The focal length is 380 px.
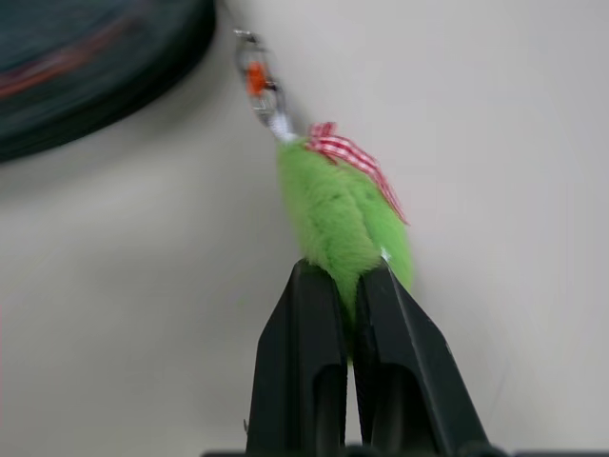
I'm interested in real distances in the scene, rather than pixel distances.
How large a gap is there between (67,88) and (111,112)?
0.051 feet

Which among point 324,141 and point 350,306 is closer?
point 350,306

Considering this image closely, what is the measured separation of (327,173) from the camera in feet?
0.314

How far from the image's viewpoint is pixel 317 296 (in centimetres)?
7.1

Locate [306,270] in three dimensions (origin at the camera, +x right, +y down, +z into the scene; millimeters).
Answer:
(1, 9, 78)

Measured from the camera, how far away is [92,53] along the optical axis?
0.135 meters

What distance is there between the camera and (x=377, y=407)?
66mm

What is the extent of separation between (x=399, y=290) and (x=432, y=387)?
1.9 centimetres

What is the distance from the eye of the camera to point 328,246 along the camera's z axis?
0.265 ft

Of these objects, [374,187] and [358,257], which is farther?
[374,187]

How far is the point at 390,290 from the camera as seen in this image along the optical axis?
0.071 metres

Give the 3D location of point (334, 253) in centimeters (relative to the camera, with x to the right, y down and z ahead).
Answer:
(0.7, 0.5, 7.9)

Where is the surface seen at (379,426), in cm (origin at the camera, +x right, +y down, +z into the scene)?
(1.4, 3.5, 6.6)

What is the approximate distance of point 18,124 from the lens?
12.3 cm

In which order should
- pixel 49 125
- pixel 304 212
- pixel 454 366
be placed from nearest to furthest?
pixel 454 366
pixel 304 212
pixel 49 125

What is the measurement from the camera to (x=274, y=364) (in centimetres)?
6.4

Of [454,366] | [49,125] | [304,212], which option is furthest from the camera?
[49,125]

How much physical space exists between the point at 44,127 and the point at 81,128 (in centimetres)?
1.1

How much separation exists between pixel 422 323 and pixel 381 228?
30 mm

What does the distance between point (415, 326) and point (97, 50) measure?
14.3 cm

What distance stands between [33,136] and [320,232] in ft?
0.361

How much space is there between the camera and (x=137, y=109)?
14.4 cm

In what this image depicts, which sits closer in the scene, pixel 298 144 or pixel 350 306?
pixel 350 306
